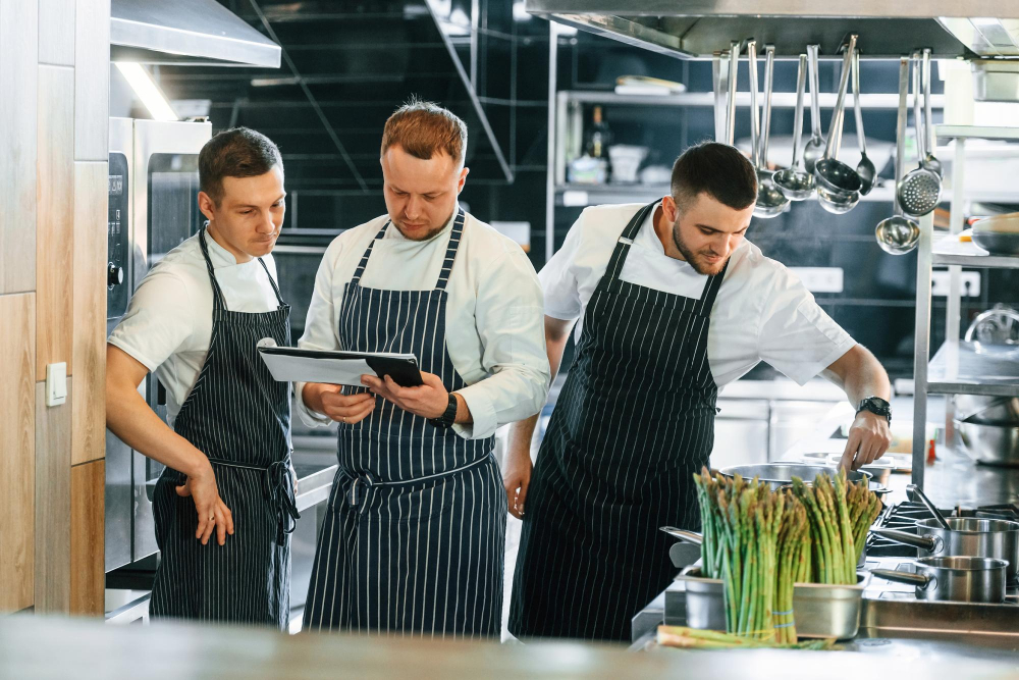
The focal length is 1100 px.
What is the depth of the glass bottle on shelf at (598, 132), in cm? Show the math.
Opposite edges: (602, 106), (593, 157)
Real span ≈ 32.4 cm
Span in pixels = sqrt((602 - 593)^2 + (157 - 106)^2) = 52 px
Depth = focal length * real span / span in pixels = 1100 * 32.4 / 52 = 685.4 cm
